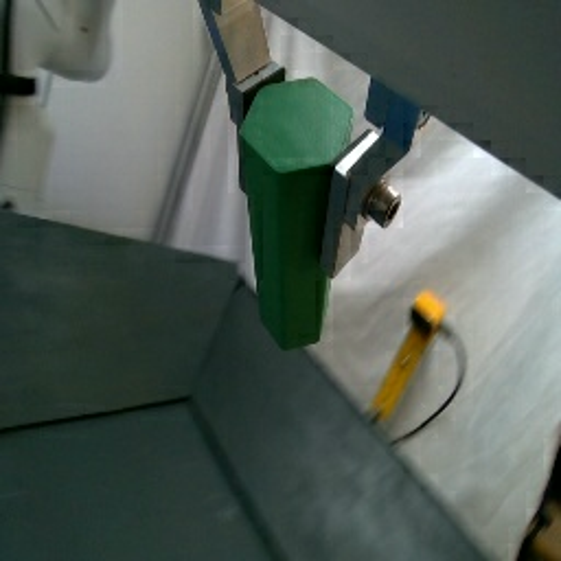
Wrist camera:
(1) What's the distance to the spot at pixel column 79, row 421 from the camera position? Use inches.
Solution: ~18.7 inches
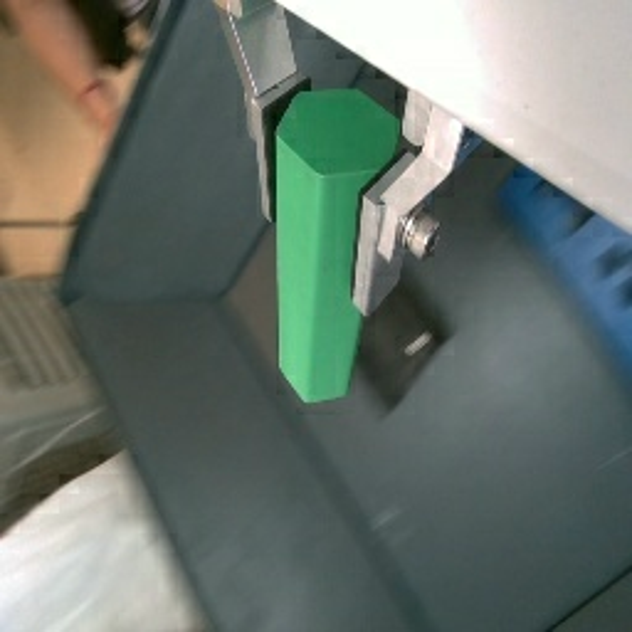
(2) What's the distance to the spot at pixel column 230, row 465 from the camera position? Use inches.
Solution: ~21.0 inches
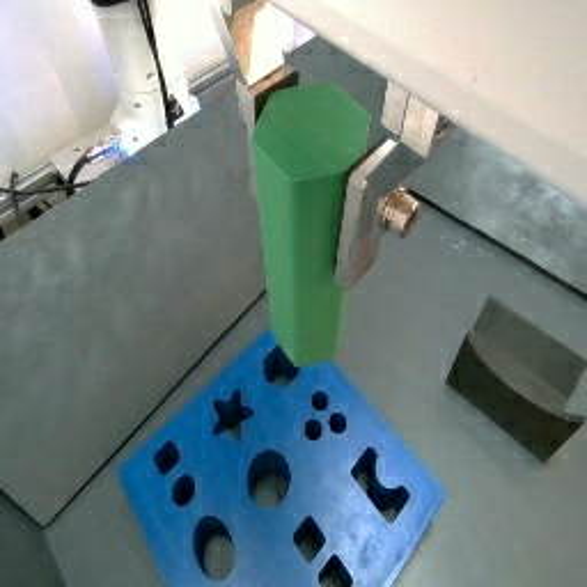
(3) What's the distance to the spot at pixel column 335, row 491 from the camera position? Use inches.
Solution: ~13.3 inches
